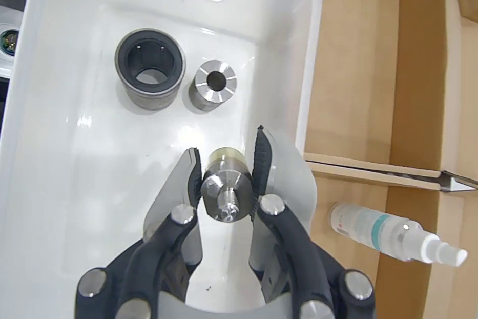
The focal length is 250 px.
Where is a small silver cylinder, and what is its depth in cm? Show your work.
Location: (214, 85)
Edge pixels: (194, 78), (233, 94)
Size in pixels = √((233 − 194)² + (94 − 78)²) = 42 px
Physical size ≈ 3.7 cm
Depth = focal length × physical size / size in pixels = 250 × 3.7 / 42 = 22.0 cm
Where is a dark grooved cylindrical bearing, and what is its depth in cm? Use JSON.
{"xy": [150, 62], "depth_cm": 22.8}
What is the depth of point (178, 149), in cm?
25.8
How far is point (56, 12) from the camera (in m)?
0.173
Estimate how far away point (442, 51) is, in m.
0.290
